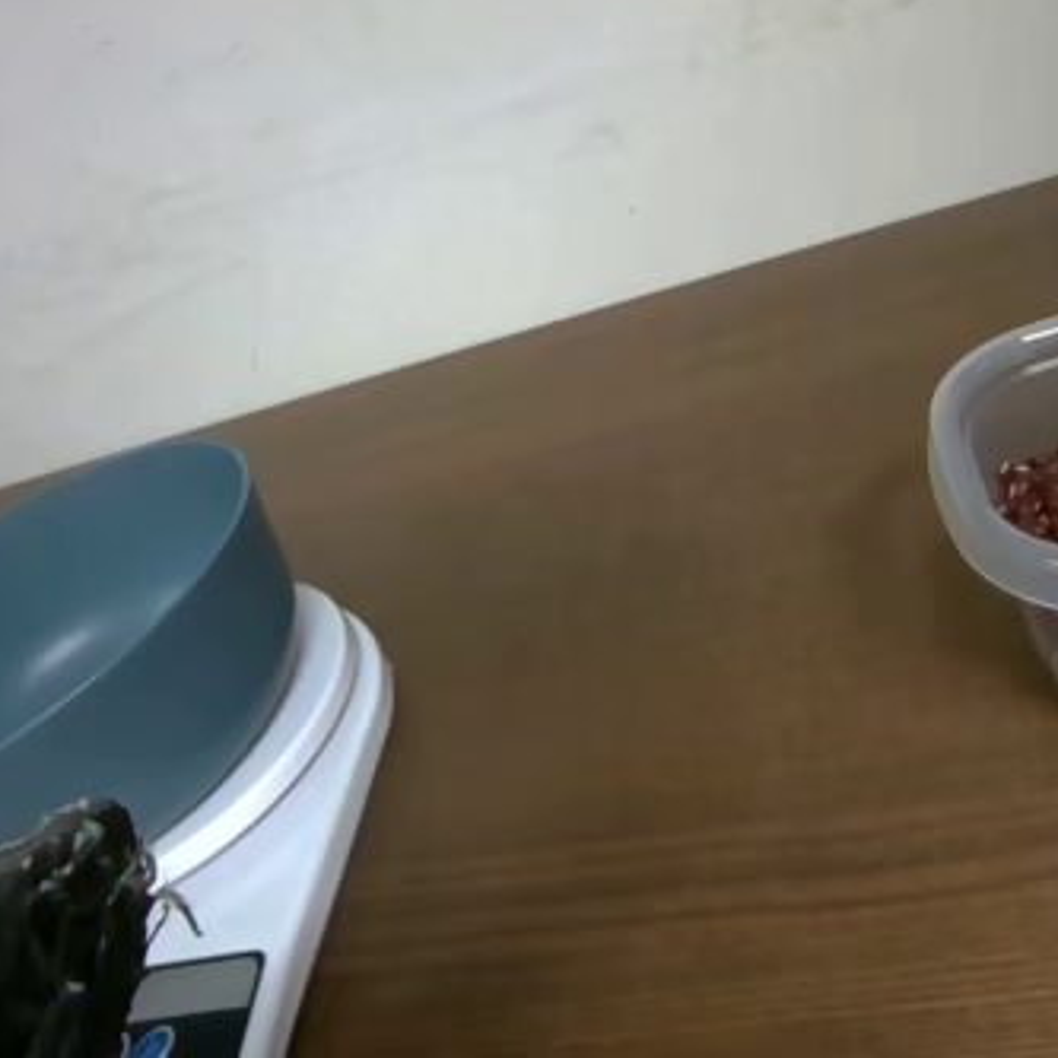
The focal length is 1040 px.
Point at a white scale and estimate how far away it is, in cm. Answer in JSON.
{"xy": [255, 849], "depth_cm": 30.8}
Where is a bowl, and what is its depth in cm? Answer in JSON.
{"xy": [93, 710], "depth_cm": 26.0}
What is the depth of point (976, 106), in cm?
55.0
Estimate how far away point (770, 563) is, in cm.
37.8
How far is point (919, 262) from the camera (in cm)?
53.8
